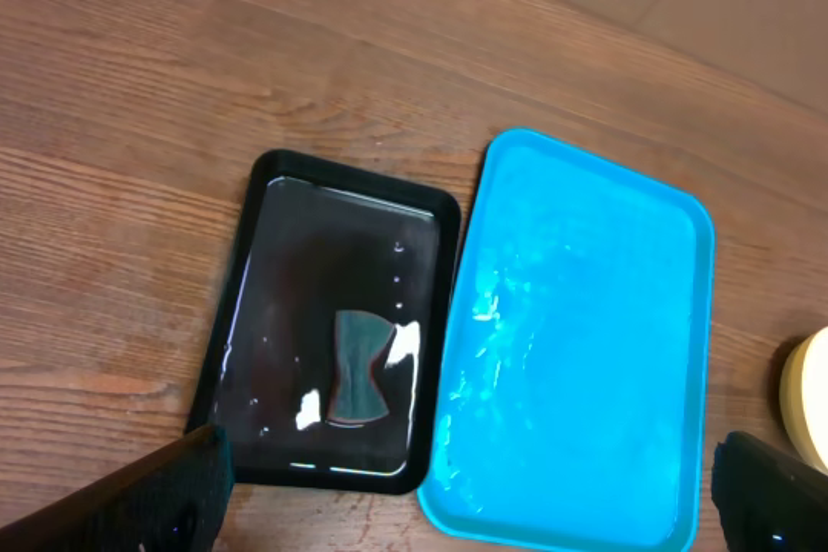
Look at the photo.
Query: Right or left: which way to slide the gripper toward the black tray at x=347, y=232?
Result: Left
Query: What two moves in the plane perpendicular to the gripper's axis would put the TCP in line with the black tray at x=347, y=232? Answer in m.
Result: Left by 0.12m, down by 0.10m
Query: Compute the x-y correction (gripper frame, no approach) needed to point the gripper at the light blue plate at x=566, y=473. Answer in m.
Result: Right by 0.09m, down by 0.31m
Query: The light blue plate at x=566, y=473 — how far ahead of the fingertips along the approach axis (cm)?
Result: 28cm
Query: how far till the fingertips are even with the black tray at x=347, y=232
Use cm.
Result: 37cm
